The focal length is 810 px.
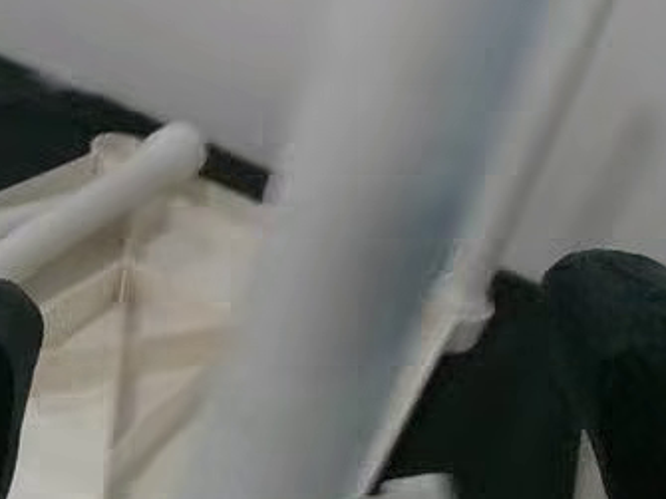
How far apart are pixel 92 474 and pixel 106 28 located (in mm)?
589

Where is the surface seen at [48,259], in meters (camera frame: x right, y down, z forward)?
(-0.193, 0.007, 0.533)

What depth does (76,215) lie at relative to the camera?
0.565 meters

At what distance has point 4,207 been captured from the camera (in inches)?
22.55

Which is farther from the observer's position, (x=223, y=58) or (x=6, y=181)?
(x=223, y=58)

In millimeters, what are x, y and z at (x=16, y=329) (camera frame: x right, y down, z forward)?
(-36, 9, 90)

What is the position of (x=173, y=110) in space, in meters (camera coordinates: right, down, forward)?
(-0.177, -0.155, 0.882)

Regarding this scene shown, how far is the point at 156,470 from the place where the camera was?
1.409 feet

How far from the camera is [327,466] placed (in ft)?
0.369

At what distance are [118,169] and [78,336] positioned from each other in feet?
0.569

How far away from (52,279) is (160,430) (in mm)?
155

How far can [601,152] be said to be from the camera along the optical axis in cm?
80.4

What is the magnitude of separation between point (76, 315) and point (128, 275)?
67 millimetres

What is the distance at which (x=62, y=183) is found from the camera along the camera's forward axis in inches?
25.34

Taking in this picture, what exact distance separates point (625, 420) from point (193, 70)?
82.1 cm

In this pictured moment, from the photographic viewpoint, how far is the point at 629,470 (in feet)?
0.274

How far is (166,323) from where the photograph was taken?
56.0cm

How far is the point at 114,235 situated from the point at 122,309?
0.088 m

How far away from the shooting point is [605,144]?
800 mm
